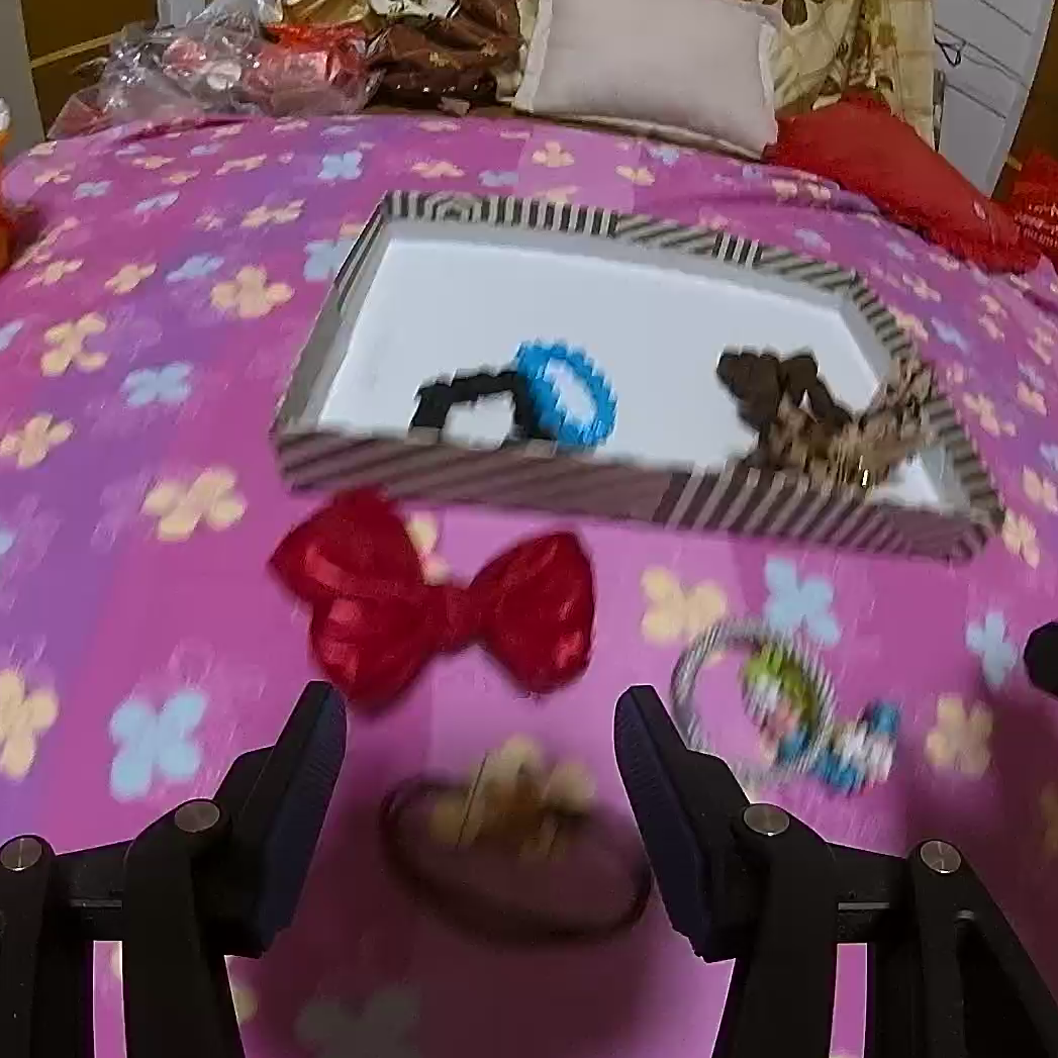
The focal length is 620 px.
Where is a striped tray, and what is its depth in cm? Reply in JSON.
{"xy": [397, 321], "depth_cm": 31.0}
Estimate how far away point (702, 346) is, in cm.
31.9
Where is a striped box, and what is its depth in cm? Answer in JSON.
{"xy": [729, 499], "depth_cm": 22.0}
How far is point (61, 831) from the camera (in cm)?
15.4
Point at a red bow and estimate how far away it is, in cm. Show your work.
Pixel: (353, 563)
Edge pixels: (308, 602), (592, 580)
Apparent span = sqrt((592 - 308)^2 + (602 - 580)^2) = 285 px
True span ≈ 9.6 cm
Depth = focal length * true span / apparent span = 620 * 9.6 / 285 = 20.9 cm
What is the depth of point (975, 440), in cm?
30.8
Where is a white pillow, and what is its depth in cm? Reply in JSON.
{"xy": [628, 47], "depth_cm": 67.2}
